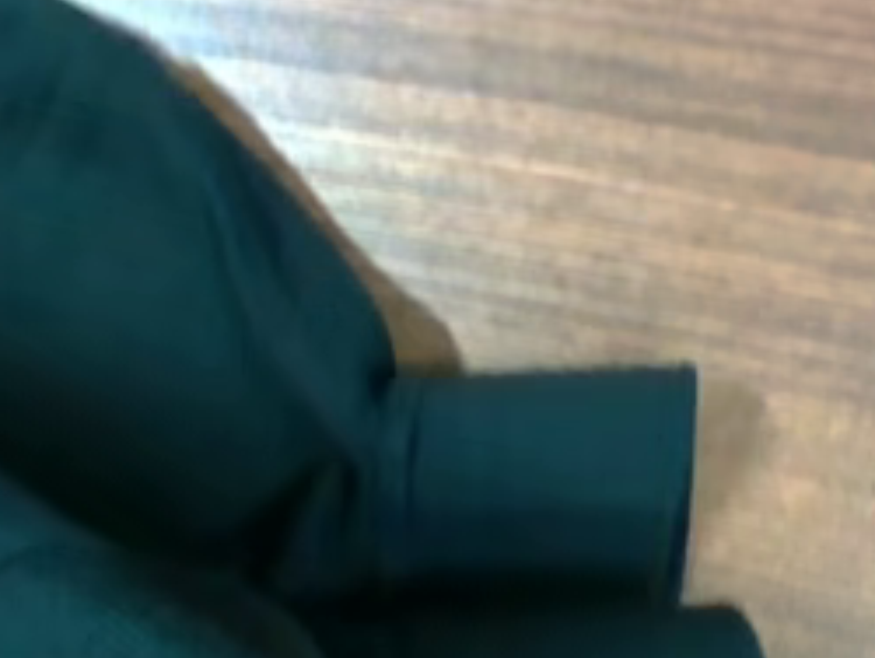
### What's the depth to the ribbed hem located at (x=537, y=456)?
Roughly 25.0 cm

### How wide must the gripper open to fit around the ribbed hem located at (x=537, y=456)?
Roughly 4.6 cm

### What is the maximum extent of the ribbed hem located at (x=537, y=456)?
Roughly 6.8 cm

